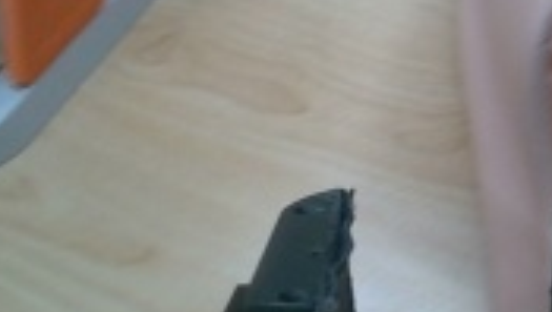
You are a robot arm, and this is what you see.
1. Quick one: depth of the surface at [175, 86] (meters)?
0.22 meters
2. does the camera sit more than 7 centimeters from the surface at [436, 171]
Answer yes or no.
yes
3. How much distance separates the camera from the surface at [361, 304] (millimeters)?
164 millimeters
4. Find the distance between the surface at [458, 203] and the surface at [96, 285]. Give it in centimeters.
10 centimeters
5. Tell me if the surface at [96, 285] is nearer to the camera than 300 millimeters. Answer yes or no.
yes
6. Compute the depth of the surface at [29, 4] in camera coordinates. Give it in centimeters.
21 centimeters
